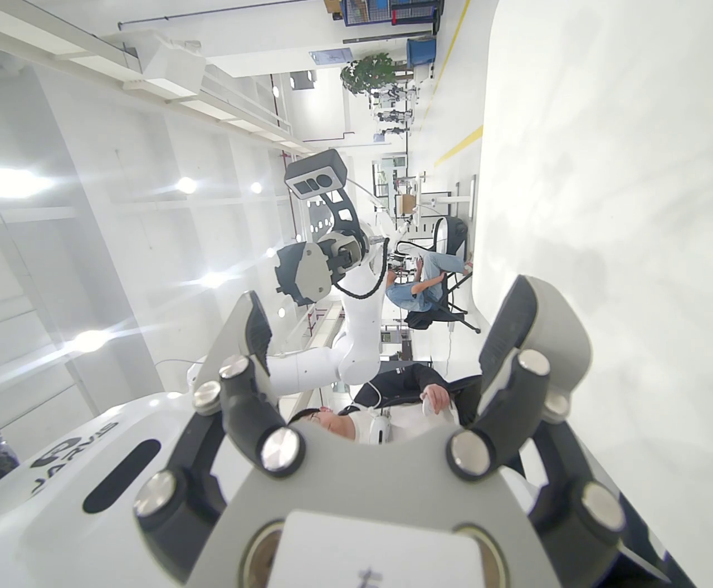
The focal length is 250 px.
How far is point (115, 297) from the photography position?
3.694 metres

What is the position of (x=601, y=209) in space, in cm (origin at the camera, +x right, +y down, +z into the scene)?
(20.3, -6.0, 22.6)

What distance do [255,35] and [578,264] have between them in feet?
18.781

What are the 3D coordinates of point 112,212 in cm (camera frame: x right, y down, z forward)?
(-394.4, -92.4, 369.6)

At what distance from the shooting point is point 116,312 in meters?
3.710

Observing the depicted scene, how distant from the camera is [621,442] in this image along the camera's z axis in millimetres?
205

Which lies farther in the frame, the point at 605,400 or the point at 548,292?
the point at 605,400

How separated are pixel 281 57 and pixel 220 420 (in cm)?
576.0

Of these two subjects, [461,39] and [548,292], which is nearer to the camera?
[548,292]

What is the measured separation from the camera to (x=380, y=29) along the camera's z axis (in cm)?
384.5

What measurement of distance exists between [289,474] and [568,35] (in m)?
0.436

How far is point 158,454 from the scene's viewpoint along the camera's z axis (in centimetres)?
28.9

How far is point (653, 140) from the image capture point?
179mm

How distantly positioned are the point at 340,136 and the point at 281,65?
7.572 ft

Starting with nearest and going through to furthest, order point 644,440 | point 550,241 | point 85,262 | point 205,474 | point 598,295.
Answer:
point 205,474 < point 644,440 < point 598,295 < point 550,241 < point 85,262

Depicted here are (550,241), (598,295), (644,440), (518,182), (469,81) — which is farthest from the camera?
(469,81)

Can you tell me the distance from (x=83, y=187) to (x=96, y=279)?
1289 millimetres

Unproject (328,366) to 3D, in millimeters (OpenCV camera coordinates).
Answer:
(-112, 207, 564)

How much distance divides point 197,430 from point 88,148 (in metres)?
5.670

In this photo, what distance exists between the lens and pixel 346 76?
4594 millimetres

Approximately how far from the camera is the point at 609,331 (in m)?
0.217

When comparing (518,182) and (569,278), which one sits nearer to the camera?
(569,278)

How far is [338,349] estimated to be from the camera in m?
0.573
